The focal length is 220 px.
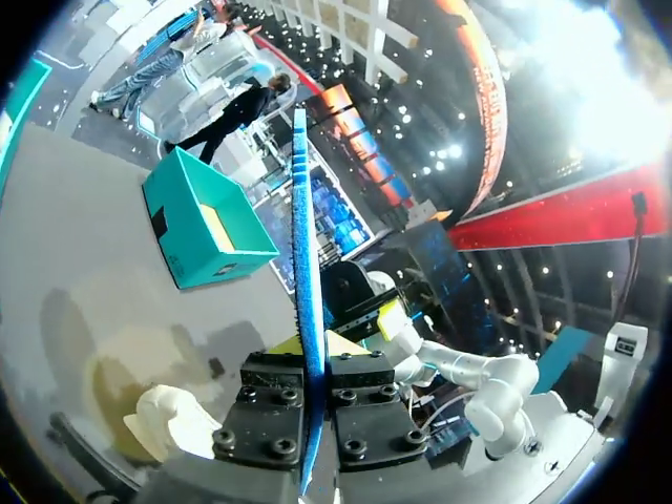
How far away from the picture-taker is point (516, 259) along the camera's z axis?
338.4 centimetres

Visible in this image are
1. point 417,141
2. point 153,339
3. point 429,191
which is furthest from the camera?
point 429,191

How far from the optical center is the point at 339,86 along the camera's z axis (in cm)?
529.5

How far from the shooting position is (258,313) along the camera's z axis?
25.76 inches

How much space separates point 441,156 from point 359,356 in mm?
5236

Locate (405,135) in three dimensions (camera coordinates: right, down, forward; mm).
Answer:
(1906, -2860, 4743)

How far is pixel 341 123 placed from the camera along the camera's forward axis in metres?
5.352

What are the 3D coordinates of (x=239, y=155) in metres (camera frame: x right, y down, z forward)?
(-2.070, -2.225, 4.551)

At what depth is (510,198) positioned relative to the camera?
317.1cm

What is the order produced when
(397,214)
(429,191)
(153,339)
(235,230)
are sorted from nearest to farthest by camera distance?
(153,339) < (235,230) < (429,191) < (397,214)

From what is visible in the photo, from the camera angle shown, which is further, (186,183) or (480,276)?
(480,276)

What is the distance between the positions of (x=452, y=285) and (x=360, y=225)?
3.357m

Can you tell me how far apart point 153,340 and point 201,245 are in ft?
0.666

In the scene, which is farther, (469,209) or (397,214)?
(397,214)

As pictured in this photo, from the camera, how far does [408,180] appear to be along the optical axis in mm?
5350

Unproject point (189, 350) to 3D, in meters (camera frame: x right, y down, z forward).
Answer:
(-0.254, 0.180, 0.319)

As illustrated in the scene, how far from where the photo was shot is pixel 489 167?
3092mm

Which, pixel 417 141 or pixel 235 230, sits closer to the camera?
pixel 235 230

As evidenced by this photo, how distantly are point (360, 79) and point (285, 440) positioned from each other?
6543 millimetres

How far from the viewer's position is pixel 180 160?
384 mm

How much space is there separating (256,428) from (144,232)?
1.605ft

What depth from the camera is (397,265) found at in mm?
2608

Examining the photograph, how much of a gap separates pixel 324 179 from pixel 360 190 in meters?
0.985
